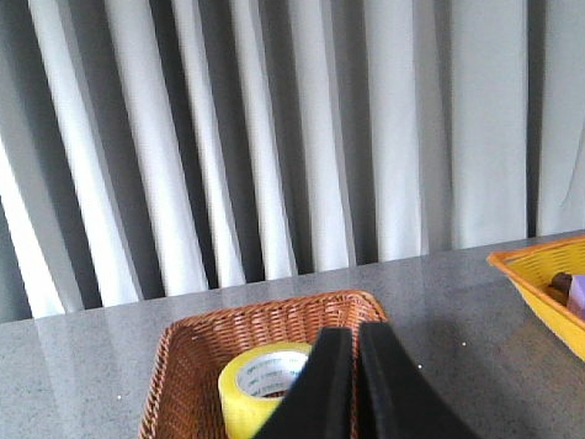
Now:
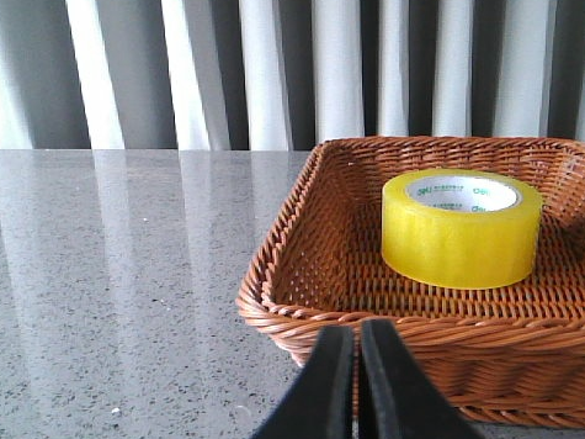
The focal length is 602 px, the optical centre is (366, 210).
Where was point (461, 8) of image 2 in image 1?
[269, 170]
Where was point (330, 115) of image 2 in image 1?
[172, 266]
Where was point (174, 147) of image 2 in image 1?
[29, 315]
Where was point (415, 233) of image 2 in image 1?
[246, 424]
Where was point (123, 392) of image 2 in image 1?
out of view
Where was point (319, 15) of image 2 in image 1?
[149, 189]
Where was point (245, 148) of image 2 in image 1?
[98, 302]
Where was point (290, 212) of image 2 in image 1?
[147, 431]
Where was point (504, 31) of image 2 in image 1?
[307, 182]
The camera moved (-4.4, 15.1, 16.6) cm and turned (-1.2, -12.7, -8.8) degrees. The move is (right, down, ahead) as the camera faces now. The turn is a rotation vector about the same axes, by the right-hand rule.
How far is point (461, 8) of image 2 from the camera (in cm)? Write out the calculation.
In image 1: (269, 170)
Lens distortion: small
Without the rotation = (269, 170) rotated by (1.2, 12.7, 8.8) degrees = (411, 154)
Disparity in y = 154 - 8 = 146 px
Pixels from centre = 154 - 210 = -56 px
Depth = (focal length * move down - pixels from centre * move ahead) / disparity = (602 * 15.1 - (-56) * 16.6) / 146 = (9090.2 - (-929.6)) / 146 = 10019.8 / 146 = 68.6 cm
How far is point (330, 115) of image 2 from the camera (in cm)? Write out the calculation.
In image 1: (172, 266)
Lens distortion: small
Without the rotation = (172, 266) rotated by (1.2, 12.7, 8.8) degrees = (306, 232)
Disparity in y = 232 - 115 = 117 px
Pixels from centre = 232 - 210 = 22 px
Depth = (focal length * move down - pixels from centre * move ahead) / disparity = (602 * 15.1 - 22 * 16.6) / 117 = (9090.2 - 365.2) / 117 = 8725 / 117 = 74.6 cm
